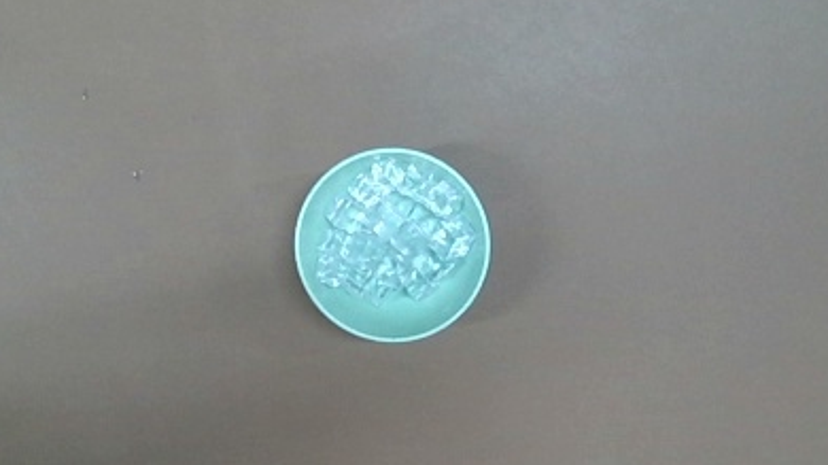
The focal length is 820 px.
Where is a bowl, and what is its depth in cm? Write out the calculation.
Position in the image: (402, 317)
Edges: (296, 245), (489, 245)
Apparent size = 489 - 296 = 193 px
True size ≈ 13.4 cm
Depth = focal length * true size / apparent size = 820 * 13.4 / 193 = 56.9 cm
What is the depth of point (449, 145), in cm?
59.7
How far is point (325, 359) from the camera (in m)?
0.63
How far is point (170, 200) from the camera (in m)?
0.61
